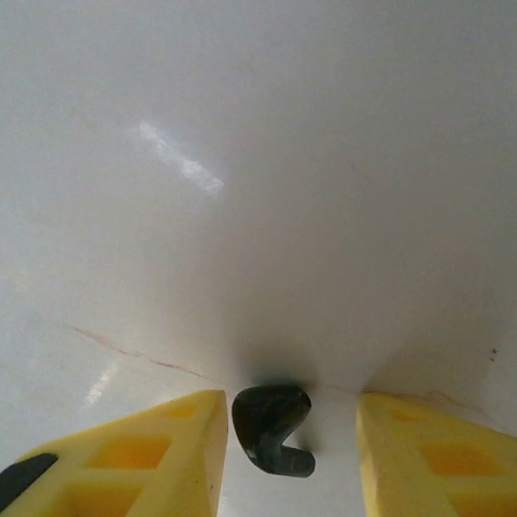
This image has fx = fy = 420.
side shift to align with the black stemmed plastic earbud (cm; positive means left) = 0.5
